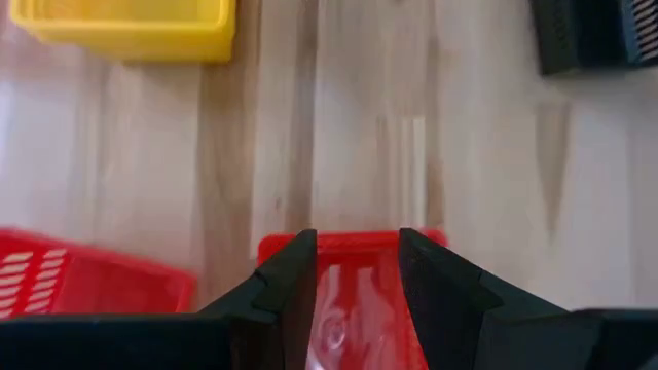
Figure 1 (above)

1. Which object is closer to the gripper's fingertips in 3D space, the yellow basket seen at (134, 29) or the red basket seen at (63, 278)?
yellow basket
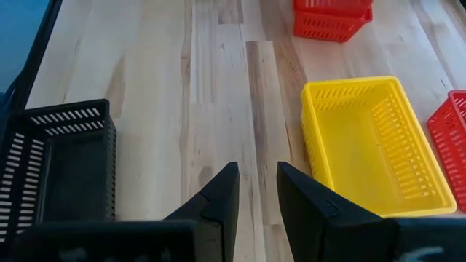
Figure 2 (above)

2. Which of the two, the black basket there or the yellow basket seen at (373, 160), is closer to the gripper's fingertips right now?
yellow basket
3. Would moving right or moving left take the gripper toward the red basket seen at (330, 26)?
right
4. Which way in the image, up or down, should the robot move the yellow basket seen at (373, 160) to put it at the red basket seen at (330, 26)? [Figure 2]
up
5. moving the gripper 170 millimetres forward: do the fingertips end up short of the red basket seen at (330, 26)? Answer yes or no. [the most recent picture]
Yes
